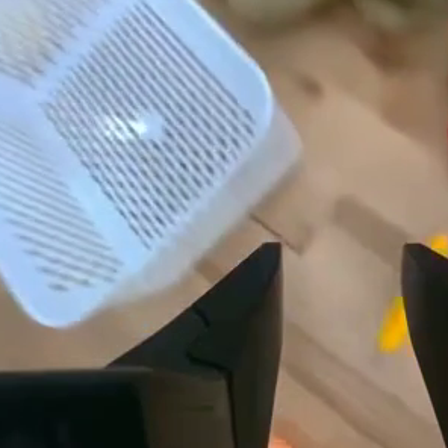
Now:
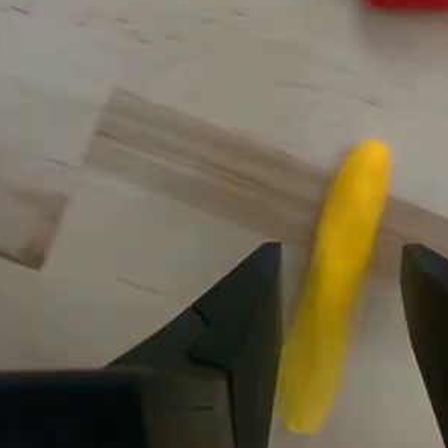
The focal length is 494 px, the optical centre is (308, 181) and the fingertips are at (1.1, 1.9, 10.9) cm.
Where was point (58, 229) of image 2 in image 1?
[311, 241]
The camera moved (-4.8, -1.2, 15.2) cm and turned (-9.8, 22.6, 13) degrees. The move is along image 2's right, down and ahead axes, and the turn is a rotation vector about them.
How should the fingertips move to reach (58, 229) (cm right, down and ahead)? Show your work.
Match in image 1: (311, 241)
Lens distortion: small
Corrected for the turn = (311, 241) rotated by (9.8, -22.6, -13) degrees = (113, 178)
Shift in x = 113 − 58 = 55 px
Pixels from centre = 113 − 308 = -195 px
Depth = (focal length × move right − pixels from centre × move ahead) ÷ shift = (494 × (-4.8) − (-195) × 15.2) ÷ 55 = (-2371.2 − (-2964)) ÷ 55 = 592.8 ÷ 55 = 10.8 cm
Right of the camera = (x − centre x) × depth ÷ focal length = (58 − 308) × 10.8 ÷ 494 = -5.5 cm
Down from the camera = (y − centre y) × depth ÷ focal length = (229 − 181) × 10.8 ÷ 494 = 1.0 cm
Offset = (right, down, depth) − fingertips = (-5.5, 1.0, 10.8) − (1.1, 1.9, 10.9) = (-6.6, -0.9, -0.1) cm
Between the fingers? no
